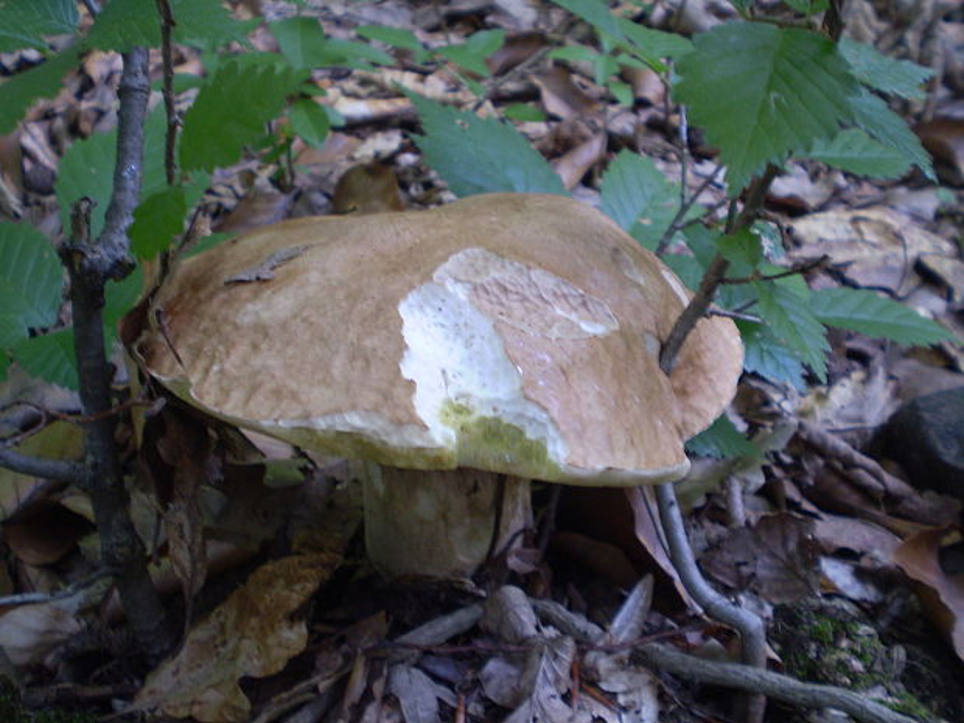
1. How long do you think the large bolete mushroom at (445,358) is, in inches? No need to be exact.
Around 6 inches long.
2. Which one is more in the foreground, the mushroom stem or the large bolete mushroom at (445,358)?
The large bolete mushroom is in front.
